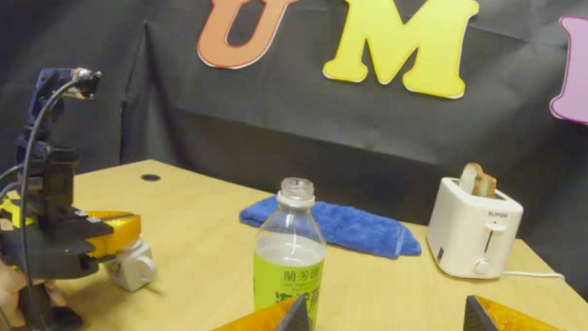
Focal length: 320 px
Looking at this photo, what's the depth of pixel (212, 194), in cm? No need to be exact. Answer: 81 centimetres
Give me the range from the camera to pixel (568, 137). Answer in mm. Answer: 499 millimetres
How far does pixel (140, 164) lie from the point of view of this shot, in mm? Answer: 1019 millimetres
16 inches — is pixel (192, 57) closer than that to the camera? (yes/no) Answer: No
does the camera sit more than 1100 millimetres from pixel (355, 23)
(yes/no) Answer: No
